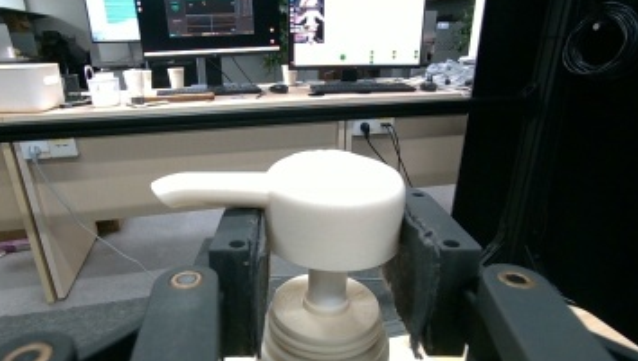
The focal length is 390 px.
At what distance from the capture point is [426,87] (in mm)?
1623

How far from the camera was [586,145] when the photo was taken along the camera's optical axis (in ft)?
3.687

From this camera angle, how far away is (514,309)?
0.064 m

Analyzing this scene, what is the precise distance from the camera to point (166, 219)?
216.3 cm

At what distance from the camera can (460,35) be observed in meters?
4.038

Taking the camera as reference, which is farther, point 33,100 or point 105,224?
point 105,224

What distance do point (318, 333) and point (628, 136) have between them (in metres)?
1.232

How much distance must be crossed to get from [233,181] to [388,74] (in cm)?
184.4

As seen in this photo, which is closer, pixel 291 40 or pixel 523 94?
pixel 523 94

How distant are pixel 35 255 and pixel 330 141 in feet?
3.931

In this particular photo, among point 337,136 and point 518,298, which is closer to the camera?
point 518,298

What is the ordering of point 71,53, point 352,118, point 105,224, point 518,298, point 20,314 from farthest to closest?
1. point 71,53
2. point 105,224
3. point 20,314
4. point 352,118
5. point 518,298

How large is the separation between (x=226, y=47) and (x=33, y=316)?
4.250 feet

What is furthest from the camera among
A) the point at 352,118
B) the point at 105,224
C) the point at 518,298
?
the point at 105,224

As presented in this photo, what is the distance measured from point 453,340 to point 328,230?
0.113ft

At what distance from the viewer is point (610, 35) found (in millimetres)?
982

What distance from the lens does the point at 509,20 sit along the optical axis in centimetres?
111.8

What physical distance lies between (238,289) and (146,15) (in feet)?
5.695

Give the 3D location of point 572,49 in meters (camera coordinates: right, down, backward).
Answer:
(0.646, -0.334, -1.041)

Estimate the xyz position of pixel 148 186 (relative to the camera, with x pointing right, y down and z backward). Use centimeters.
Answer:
(-65.8, 2.4, -147.0)

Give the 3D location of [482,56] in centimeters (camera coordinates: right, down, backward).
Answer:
(46.6, -35.4, -115.4)

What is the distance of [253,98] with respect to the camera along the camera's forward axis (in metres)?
1.494

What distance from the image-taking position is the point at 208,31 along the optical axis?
5.288 feet
